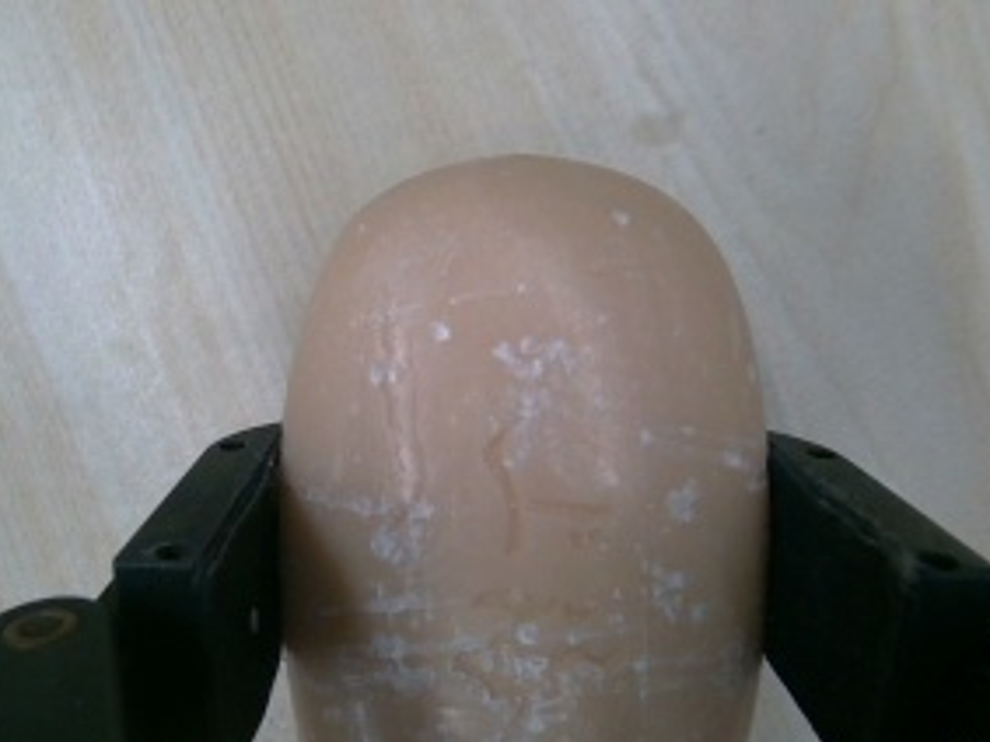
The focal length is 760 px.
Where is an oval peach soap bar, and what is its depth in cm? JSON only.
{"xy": [526, 432], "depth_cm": 6.7}
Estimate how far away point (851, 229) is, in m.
0.123
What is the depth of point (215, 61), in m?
0.126
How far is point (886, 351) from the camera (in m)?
0.123
